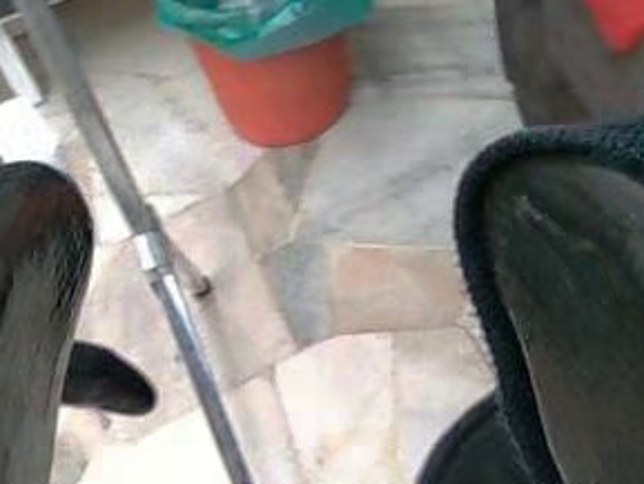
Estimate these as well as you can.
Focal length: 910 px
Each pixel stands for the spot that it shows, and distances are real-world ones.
The spot at pixel (x=339, y=150) lies at a distance from the spot at pixel (x=284, y=161) of about 0.074 m.
The distance between the camera and the spot at pixel (x=284, y=161) comes out to 1.148 m.
Comparing the spot at pixel (x=219, y=239) with the spot at pixel (x=625, y=201), the nearer to the camera is the spot at pixel (x=625, y=201).
The camera sees the spot at pixel (x=373, y=277) at a depth of 1.019 m.
The segment joining the spot at pixel (x=219, y=239) and the spot at pixel (x=373, y=277) has a length of 0.207 m.
